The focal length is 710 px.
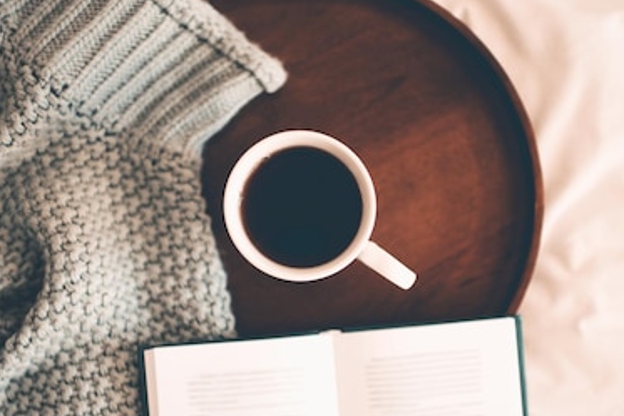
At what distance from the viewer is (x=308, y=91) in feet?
2.10

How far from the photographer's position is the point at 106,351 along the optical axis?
23.8 inches

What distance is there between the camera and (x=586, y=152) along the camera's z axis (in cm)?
73

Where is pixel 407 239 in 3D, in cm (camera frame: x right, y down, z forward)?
(8, 3, 63)

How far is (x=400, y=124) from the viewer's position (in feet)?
2.10

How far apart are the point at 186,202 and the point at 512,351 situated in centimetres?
31

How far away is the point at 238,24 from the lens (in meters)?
0.65

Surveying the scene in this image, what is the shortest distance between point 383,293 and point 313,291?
6cm

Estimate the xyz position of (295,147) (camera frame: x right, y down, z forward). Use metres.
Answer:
(-0.01, -0.05, 0.59)

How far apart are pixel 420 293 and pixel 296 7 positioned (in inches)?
11.0

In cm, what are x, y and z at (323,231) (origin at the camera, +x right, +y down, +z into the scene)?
(1, 2, 59)

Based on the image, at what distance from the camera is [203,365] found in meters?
0.60

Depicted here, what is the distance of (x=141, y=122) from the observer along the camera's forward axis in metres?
0.64

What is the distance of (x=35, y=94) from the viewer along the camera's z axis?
2.00ft

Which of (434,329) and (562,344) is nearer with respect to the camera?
(434,329)

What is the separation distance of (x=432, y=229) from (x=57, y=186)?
0.33m

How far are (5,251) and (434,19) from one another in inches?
16.7

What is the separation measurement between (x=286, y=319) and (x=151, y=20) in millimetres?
284

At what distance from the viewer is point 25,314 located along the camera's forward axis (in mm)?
603
